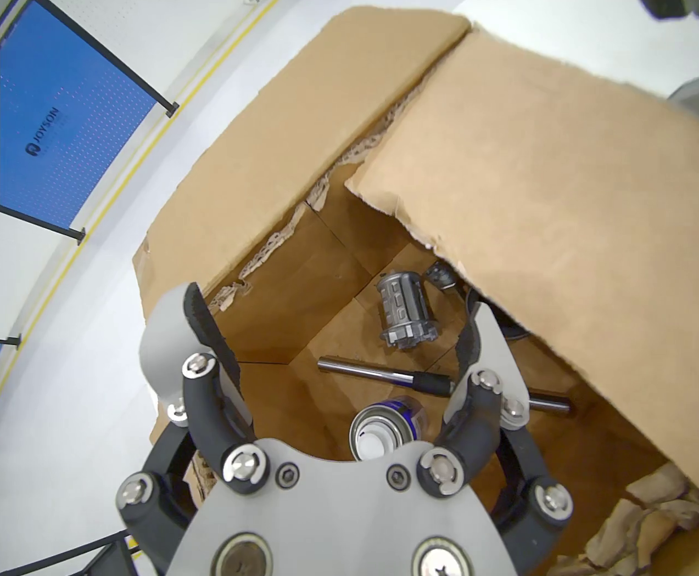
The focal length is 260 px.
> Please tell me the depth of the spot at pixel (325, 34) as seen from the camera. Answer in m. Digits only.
0.208
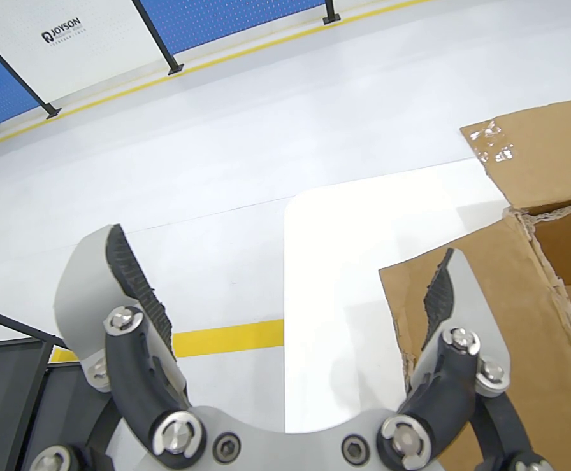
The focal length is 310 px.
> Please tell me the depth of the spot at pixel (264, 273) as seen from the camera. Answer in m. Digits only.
1.277
